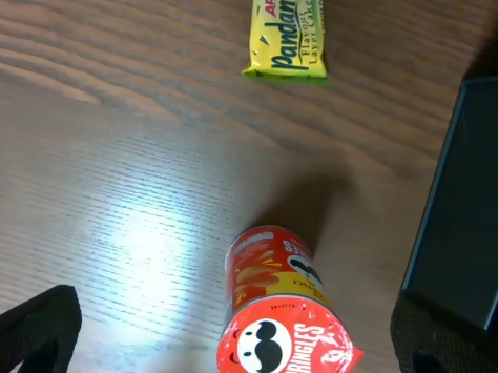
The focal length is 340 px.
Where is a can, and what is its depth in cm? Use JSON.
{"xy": [286, 336], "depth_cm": 17.7}
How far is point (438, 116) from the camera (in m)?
0.24
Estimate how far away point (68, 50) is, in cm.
23.5
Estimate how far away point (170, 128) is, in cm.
24.8
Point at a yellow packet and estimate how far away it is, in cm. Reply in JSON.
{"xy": [288, 17], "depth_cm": 20.8}
